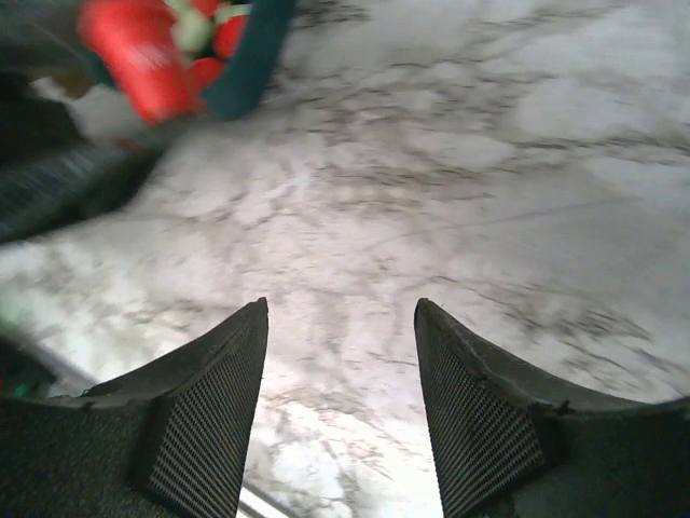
For the log: distance between the surface at column 306, row 379 and the surface at column 444, row 362? Use a full sentence. -> In the real scene, the surface at column 306, row 379 and the surface at column 444, row 362 are separated by 23.5 centimeters, point to point.
Next: the surface at column 85, row 270 or the surface at column 444, row 362, which is closer to the camera? Use a full sentence. -> When the surface at column 85, row 270 and the surface at column 444, row 362 are compared by distance to the camera, the closer is the surface at column 444, row 362.
Estimate the camera's range to the surface at column 306, row 379. Use a full sentence. -> Seen from the camera, the surface at column 306, row 379 lies at a depth of 32.5 centimeters.
